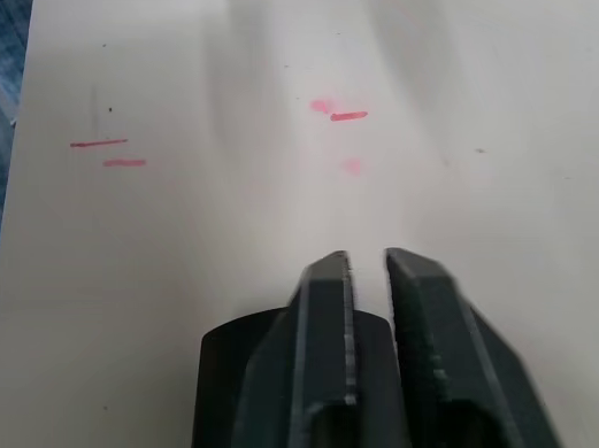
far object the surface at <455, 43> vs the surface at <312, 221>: surface at <455, 43>
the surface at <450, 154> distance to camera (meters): 0.171
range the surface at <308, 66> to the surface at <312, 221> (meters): 0.073
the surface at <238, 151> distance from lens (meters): 0.177
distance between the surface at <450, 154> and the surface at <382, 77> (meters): 0.045
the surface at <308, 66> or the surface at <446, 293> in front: surface at <446, 293>
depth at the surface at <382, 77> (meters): 0.188
